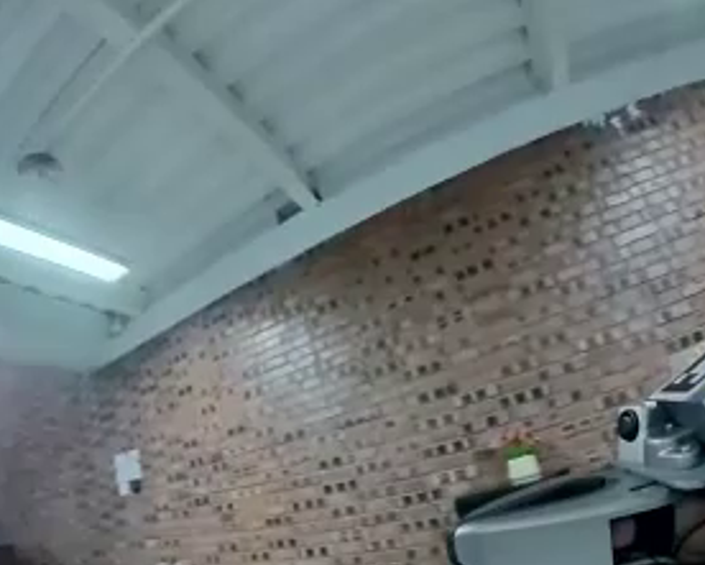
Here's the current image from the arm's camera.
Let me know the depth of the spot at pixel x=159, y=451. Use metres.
2.19 m.
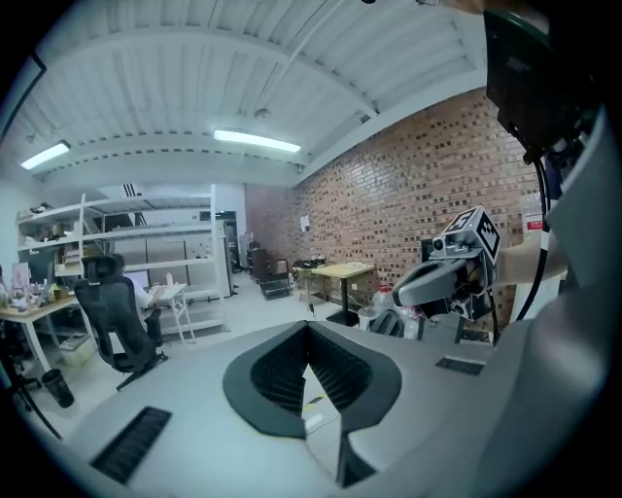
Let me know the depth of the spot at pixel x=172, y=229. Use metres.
1.45 m.
